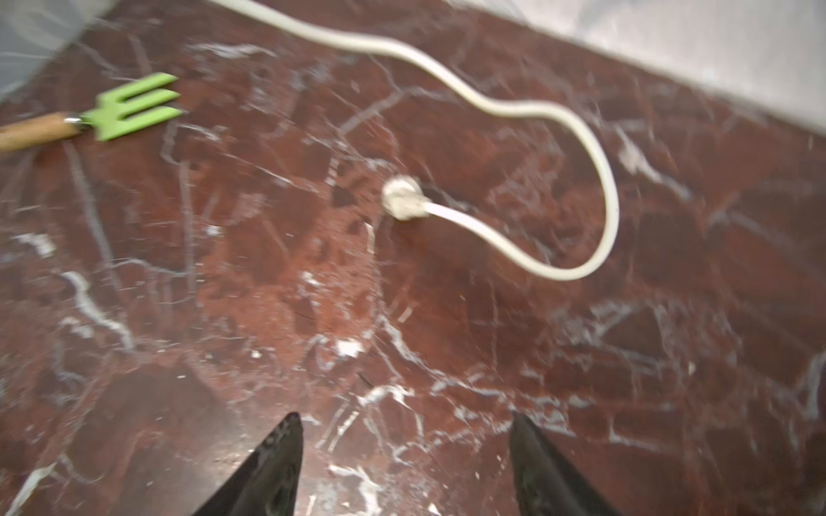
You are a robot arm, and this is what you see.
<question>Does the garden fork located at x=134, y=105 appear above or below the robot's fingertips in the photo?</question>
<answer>Above.</answer>
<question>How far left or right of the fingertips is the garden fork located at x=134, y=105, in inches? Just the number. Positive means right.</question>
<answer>-12.3</answer>
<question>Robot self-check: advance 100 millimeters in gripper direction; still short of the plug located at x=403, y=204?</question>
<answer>Yep.</answer>
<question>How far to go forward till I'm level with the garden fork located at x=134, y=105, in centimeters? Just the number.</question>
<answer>30.7</answer>
